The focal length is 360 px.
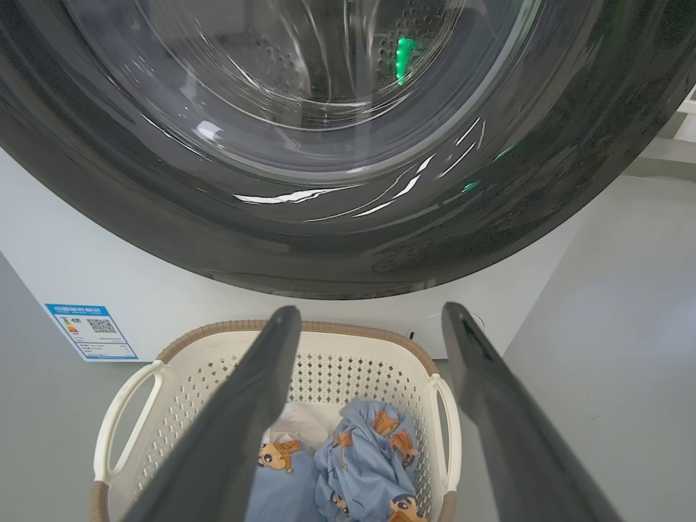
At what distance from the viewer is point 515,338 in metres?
0.56

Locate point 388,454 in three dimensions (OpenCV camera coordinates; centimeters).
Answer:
(3.8, 18.0, 33.0)

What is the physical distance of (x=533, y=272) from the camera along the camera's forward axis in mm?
391

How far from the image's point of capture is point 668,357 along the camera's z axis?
1.794 feet

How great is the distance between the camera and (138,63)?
0.873ft

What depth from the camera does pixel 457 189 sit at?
0.27 m

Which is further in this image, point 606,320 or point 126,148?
point 606,320

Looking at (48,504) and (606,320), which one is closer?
(48,504)

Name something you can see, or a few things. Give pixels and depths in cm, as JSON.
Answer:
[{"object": "basket", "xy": [237, 327], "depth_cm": 40.1}, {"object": "blue energy sticker", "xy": [91, 331], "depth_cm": 43.8}]

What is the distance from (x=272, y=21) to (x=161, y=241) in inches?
7.73

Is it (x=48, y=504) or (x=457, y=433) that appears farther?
(x=48, y=504)

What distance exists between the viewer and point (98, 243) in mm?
347

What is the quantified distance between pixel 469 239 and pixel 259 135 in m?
0.20

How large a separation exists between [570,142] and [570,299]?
509mm

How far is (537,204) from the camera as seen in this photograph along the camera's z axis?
0.27 meters

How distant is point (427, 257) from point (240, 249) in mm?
161

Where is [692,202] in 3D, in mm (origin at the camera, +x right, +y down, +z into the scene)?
(1066, -180, 980)

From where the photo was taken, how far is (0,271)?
24.44 inches
